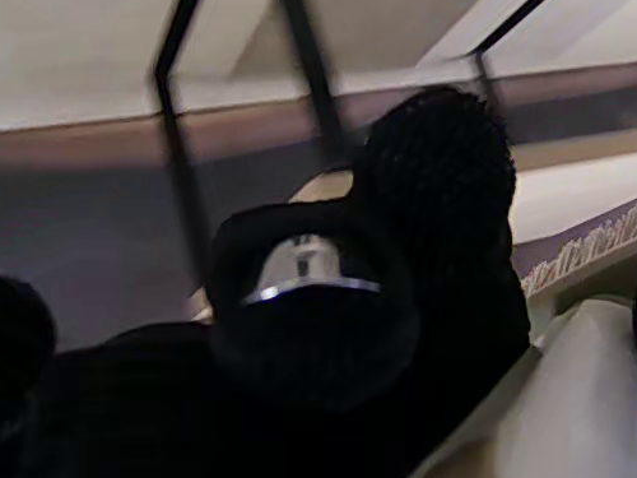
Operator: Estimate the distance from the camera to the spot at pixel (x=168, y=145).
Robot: Roughly 46.4 cm.
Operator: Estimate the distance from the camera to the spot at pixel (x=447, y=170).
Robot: Roughly 7.9 cm.
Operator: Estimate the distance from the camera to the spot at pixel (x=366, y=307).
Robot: Roughly 6.8 cm.
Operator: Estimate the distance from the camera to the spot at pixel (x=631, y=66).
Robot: Roughly 69.6 cm.
